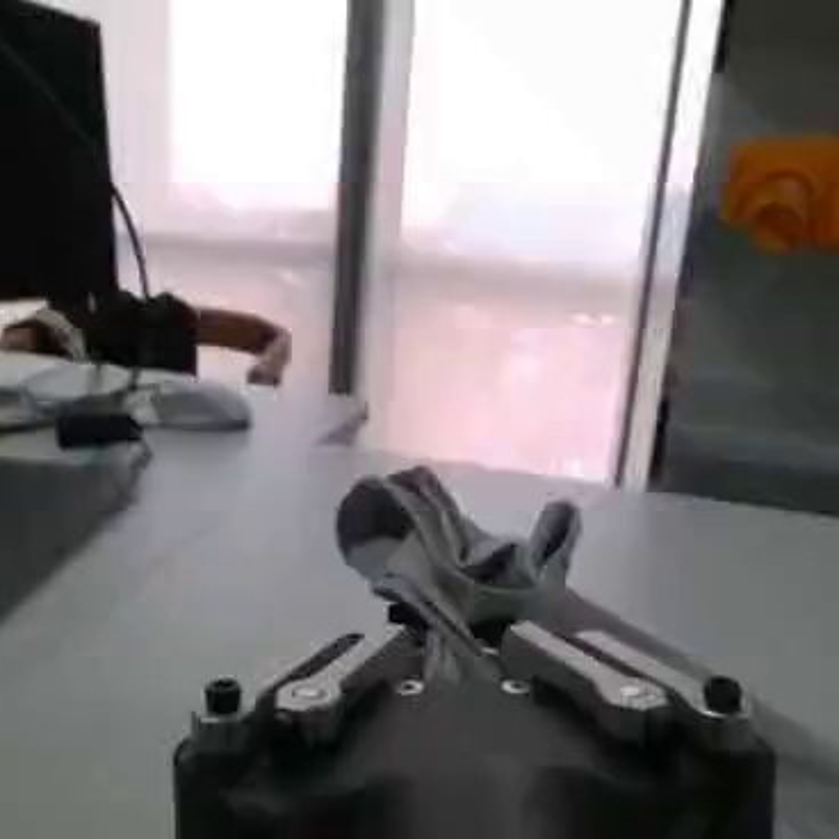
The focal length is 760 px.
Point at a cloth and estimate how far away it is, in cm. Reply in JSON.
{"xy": [799, 176], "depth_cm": 101.9}
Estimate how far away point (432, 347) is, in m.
1.835
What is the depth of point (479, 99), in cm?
167.1
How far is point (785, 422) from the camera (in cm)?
120.5
